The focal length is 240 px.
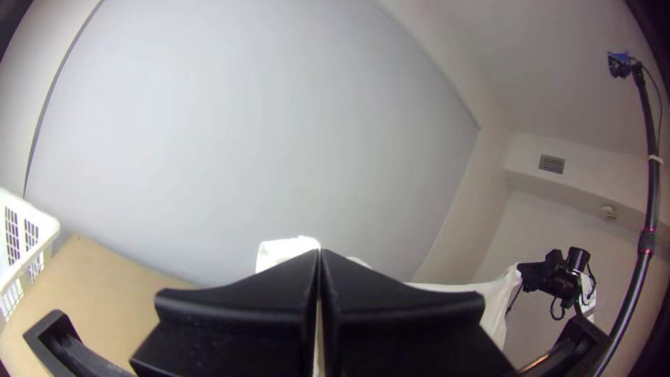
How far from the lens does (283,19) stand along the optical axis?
662 mm

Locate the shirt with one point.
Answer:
[285,250]

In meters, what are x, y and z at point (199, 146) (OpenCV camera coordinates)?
(-0.354, -0.141, 0.651)

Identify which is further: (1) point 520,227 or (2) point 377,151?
(1) point 520,227

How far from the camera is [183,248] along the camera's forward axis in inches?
26.75

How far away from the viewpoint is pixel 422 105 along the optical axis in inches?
38.85

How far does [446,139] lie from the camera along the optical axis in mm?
1104

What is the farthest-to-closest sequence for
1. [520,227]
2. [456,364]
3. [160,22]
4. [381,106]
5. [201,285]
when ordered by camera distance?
[520,227]
[381,106]
[201,285]
[160,22]
[456,364]

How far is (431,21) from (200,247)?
146.5 cm

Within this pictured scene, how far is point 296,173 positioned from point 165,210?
1.472ft

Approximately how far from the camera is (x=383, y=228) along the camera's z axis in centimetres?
101.9

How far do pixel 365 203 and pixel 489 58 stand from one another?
1.23 meters

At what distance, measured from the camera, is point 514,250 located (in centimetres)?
149.2

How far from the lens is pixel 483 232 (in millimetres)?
1535

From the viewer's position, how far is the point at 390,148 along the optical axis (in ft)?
3.12

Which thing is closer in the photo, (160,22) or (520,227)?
(160,22)

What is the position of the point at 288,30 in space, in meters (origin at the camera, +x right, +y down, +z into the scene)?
(-0.100, -0.553, 0.679)

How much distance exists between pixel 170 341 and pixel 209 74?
76.0 cm
